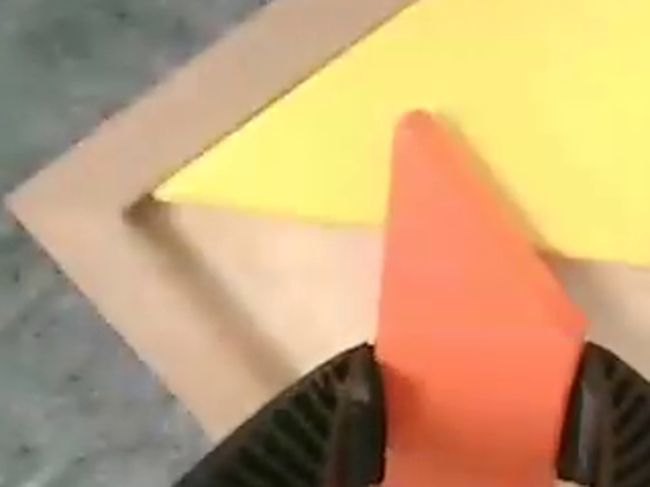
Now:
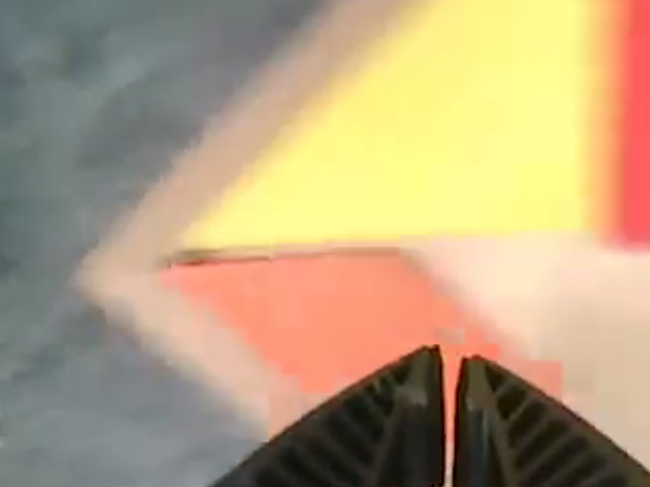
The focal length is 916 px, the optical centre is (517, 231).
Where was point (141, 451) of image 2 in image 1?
[51, 429]
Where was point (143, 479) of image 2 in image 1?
[47, 464]
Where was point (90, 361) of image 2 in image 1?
[2, 306]
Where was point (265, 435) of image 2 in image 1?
[216, 444]
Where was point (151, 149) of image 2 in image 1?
[131, 48]
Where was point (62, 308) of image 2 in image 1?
out of view
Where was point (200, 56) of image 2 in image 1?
out of view
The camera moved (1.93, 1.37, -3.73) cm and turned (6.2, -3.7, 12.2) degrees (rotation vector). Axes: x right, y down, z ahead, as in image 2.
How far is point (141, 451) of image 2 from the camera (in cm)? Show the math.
Match in image 1: (51, 429)
Lens distortion: small
Without the rotation = (51, 429) rotated by (-6.2, 3.7, -12.2) degrees = (171, 617)
Parallax in y = 617 - 451 = 166 px
Pixels from centre = 617 - 231 = 386 px
Depth = (focal length * move down - pixels from centre * move ahead) / parallax = (916 * 1.37 - 386 * (-3.73)) / 166 = (1254.92 - (-1439.78)) / 166 = 2694.7 / 166 = 16.2 cm
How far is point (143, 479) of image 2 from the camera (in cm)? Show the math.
Match in image 1: (47, 464)
Lens distortion: small
Without the rotation = (47, 464) rotated by (-6.2, 3.7, -12.2) degrees = (172, 654)
Parallax in y = 654 - 479 = 175 px
Pixels from centre = 654 - 231 = 423 px
Depth = (focal length * move down - pixels from centre * move ahead) / parallax = (916 * 1.37 - 423 * (-3.73)) / 175 = (1254.92 - (-1577.79)) / 175 = 2832.71 / 175 = 16.2 cm
